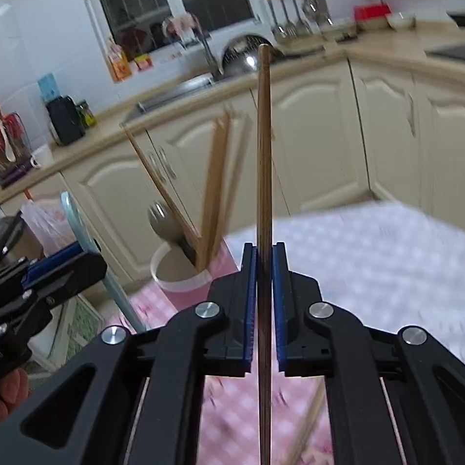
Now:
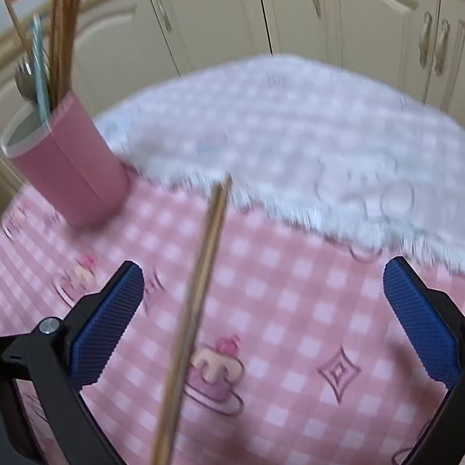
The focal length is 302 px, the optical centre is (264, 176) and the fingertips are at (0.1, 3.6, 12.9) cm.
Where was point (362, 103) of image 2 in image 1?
[456, 259]
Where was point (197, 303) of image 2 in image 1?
[314, 416]
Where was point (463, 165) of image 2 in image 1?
out of view
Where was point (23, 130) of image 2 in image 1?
[171, 269]
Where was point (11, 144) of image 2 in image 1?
[162, 278]
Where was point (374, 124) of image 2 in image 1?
[464, 279]
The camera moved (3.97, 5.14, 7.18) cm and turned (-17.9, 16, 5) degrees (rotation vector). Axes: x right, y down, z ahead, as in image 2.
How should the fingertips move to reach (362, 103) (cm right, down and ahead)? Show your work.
In image 1: (456, 259)
Lens distortion: too large to triangulate
Estimated depth: about 28.2 cm
Right of the camera: about 9.7 cm
Down from the camera: about -7.2 cm
Offset = (right, down, depth) - fingertips = (9.7, -7.2, 28.2) - (0.1, 3.6, 12.9) = (9.6, -10.8, 15.3) cm
Between the fingers? no
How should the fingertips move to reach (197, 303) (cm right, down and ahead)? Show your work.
In image 1: (314, 416)
Lens distortion: too large to triangulate
Estimated depth: about 18.8 cm
Right of the camera: about -4.5 cm
Down from the camera: about 8.6 cm
Offset = (right, down, depth) - fingertips = (-4.5, 8.6, 18.8) - (0.1, 3.6, 12.9) = (-4.6, 5.0, 5.9) cm
Between the fingers? no
